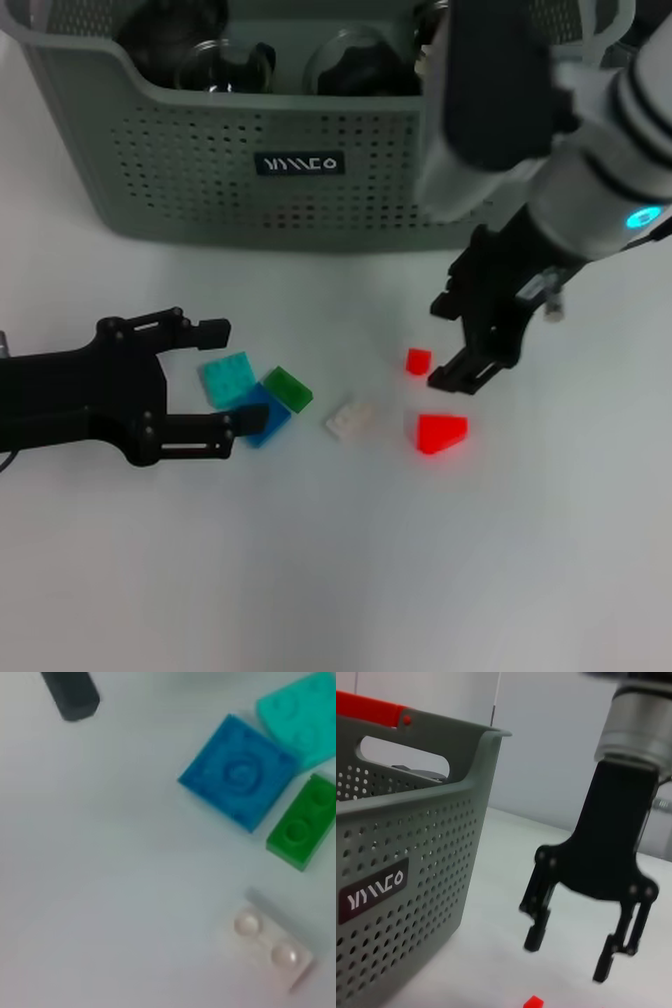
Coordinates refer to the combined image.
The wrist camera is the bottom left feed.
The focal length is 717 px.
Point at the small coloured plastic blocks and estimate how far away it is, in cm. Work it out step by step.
Position in the image: (267, 785)
Edges: (204, 745), (276, 798)
Size in pixels = sqrt((276 - 204)**2 + (798 - 745)**2) = 89 px
Actual size ~ 3.2 cm
Depth = focal length * actual size / size in pixels = 717 * 3.2 / 89 = 25.8 cm
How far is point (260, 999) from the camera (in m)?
0.24
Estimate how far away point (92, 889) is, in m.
0.25
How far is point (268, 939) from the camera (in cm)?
23.5
